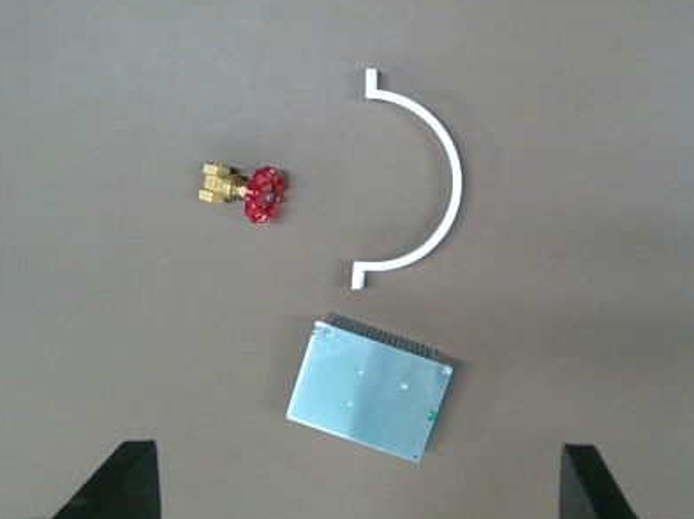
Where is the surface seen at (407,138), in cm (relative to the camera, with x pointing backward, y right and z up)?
(-61.6, 5.6, 11.1)

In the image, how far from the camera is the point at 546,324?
628mm

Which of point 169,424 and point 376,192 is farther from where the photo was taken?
point 169,424

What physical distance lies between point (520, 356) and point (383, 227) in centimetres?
17.7

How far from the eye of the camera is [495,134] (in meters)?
0.604

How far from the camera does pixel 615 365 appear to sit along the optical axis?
626 millimetres

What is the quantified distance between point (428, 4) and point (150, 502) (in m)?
0.532

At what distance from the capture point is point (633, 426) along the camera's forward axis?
63.3cm

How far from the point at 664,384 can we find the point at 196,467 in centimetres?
46.2

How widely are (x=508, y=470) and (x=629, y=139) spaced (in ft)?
1.092

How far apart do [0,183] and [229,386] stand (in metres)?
0.294

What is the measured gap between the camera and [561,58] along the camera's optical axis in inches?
22.99

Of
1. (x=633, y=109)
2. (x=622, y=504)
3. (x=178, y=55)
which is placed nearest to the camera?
(x=622, y=504)

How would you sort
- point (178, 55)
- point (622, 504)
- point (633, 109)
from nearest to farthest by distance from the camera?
point (622, 504) → point (633, 109) → point (178, 55)

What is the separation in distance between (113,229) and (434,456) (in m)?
0.378

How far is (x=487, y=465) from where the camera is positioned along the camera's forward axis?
66.0 cm

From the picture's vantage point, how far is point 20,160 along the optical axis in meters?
0.671

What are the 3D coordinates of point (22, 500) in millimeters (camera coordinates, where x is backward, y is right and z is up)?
(-735, -330, -245)

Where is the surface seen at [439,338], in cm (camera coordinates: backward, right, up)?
(-64.4, 8.8, -7.4)

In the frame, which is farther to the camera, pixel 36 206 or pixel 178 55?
pixel 36 206

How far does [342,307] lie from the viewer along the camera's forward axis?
2.140 feet

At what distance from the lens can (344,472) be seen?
68.2 centimetres

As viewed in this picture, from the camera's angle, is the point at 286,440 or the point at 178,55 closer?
the point at 178,55
